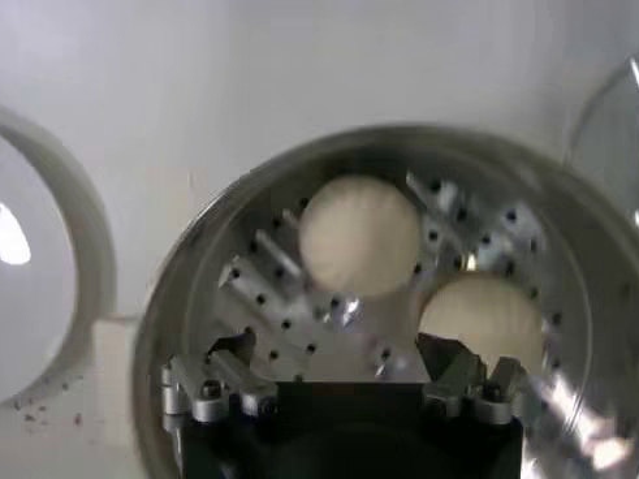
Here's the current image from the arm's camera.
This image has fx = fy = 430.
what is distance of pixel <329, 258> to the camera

~248 millimetres.

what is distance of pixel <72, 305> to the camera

~431 millimetres.

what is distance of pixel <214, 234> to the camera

~281 millimetres.

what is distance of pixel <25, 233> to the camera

~436 millimetres.

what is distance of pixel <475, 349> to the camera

~256 millimetres.

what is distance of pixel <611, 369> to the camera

~270 millimetres.

